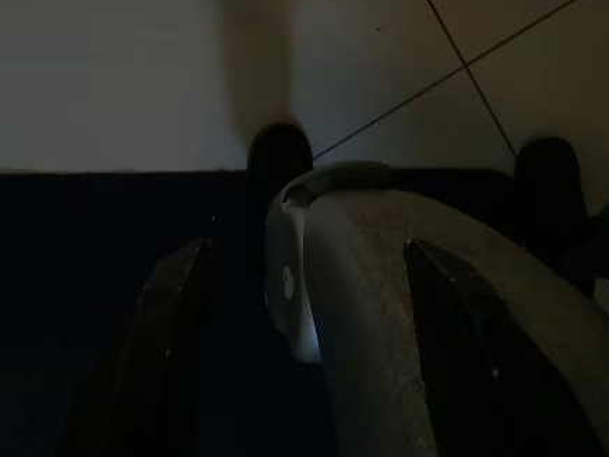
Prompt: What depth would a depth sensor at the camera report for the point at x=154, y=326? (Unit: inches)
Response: Roughly 3.1 in from the viewpoint.

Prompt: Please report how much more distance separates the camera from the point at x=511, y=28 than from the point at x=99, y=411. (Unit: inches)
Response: By about 19.9 in.

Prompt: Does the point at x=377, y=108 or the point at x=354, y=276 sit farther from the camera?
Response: It's the point at x=377, y=108.

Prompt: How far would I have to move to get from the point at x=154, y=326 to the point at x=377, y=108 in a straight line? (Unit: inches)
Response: Around 20.9 in, point to point.

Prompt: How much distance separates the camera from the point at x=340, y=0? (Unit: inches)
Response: Around 21.8 in.

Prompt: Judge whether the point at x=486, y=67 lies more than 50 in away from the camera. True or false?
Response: false

